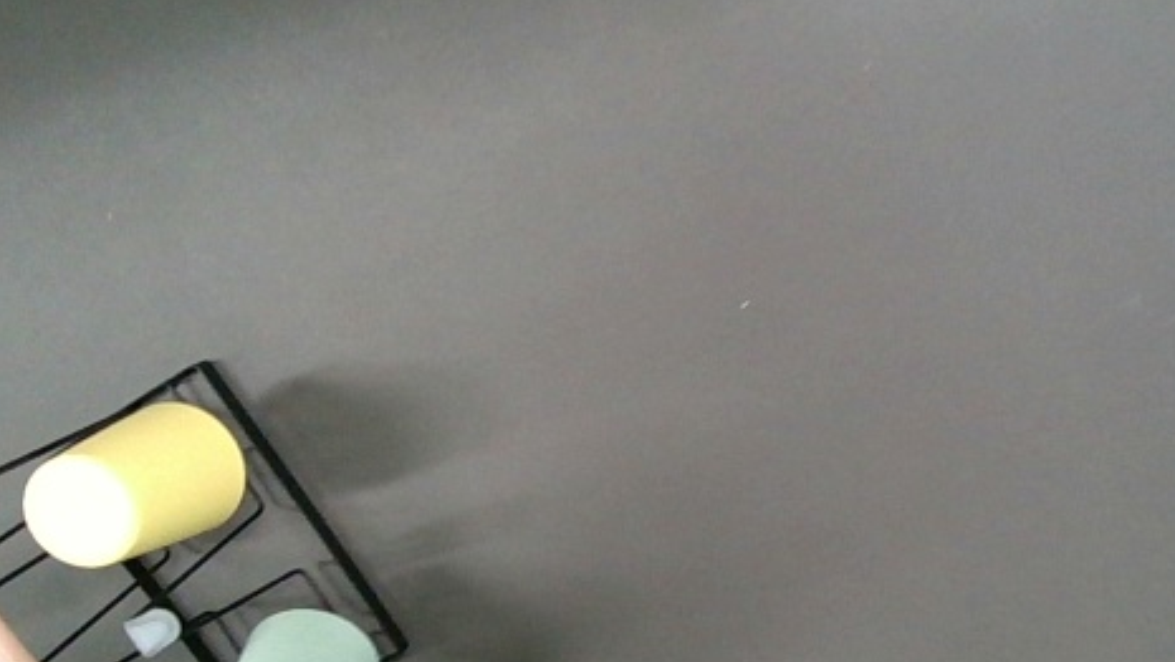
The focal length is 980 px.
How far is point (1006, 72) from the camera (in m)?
0.53
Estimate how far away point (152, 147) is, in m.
0.56
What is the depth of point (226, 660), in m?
0.67
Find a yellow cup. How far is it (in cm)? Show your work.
Position in the image: (157, 478)
Edge pixels: (106, 431), (163, 544)
Size in pixels = √((163 - 106)² + (544 - 431)²) = 127 px
True size ≈ 6.2 cm
Distance = focal length · true size / size in pixels = 980 · 6.2 / 127 = 47.8 cm
